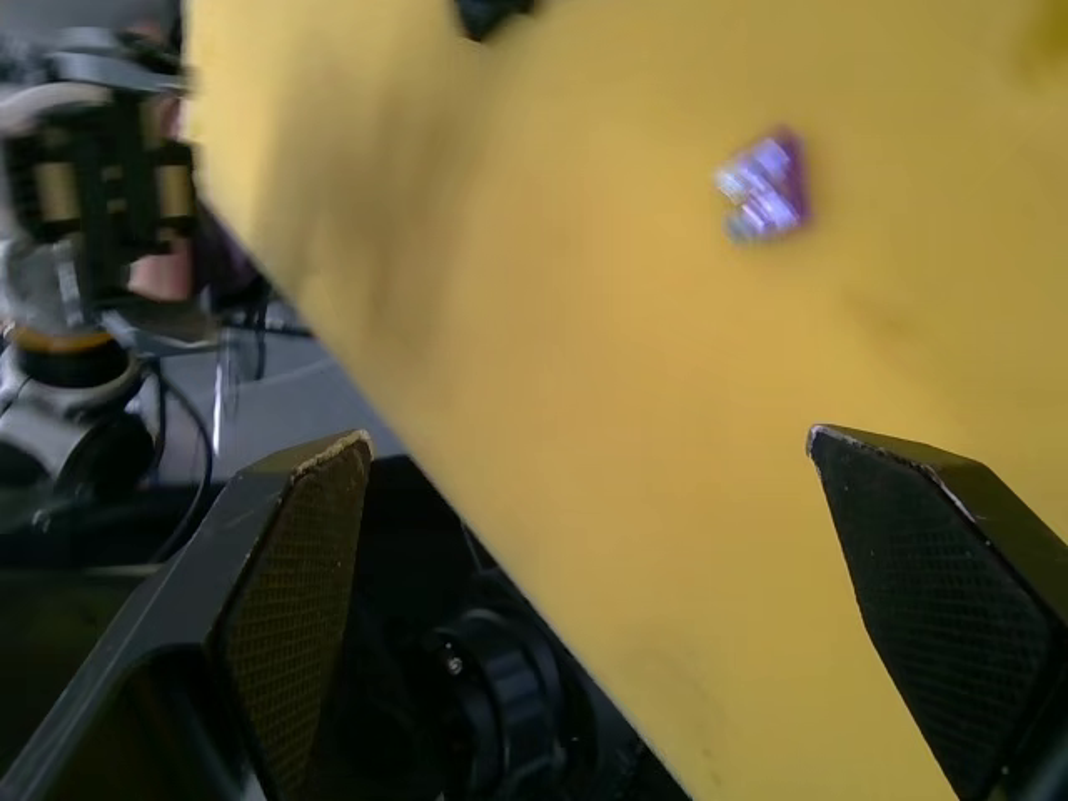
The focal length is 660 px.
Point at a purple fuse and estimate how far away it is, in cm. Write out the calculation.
Location: (761, 182)
Edge pixels: (754, 145), (775, 238)
Apparent span = sqrt((775 - 754)^2 + (238 - 145)^2) = 95 px
Real span ≈ 1.9 cm
Distance from the camera = focal length * real span / apparent span = 660 * 1.9 / 95 = 13.2 cm
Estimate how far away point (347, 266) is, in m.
0.310
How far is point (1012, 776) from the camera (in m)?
0.063
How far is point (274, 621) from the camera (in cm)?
6.6
